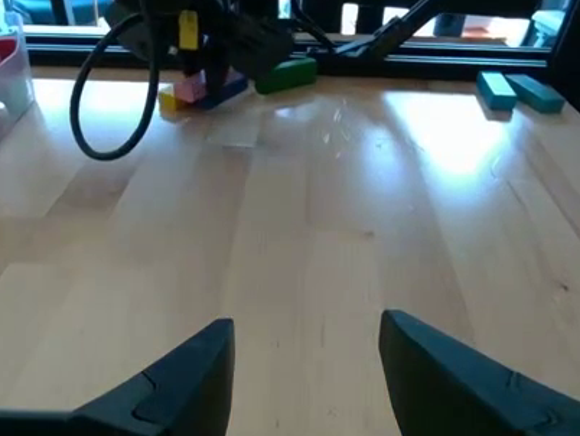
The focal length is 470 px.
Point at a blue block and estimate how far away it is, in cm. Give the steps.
Position in the image: (538, 96)
Edges: (507, 80), (561, 108)
Size in pixels = sqrt((561 - 507)^2 + (108 - 80)^2) = 61 px
Actual size ≈ 6.6 cm
Depth = focal length * actual size / size in pixels = 470 * 6.6 / 61 = 50.9 cm
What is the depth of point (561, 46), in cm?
51.1
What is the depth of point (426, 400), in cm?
8.2
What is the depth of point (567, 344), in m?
0.249
